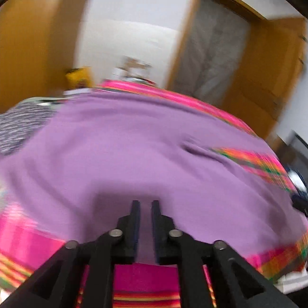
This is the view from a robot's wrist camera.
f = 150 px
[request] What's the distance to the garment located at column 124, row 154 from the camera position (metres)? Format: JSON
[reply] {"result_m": 0.210}
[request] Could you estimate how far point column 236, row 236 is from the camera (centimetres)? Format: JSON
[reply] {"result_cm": 14.7}
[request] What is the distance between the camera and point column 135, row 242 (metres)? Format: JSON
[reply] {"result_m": 0.068}
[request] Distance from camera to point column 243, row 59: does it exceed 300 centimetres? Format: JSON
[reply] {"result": false}
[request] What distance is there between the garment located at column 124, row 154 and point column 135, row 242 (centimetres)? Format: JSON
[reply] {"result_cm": 15.4}
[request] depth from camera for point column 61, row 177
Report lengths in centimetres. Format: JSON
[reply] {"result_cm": 14.5}
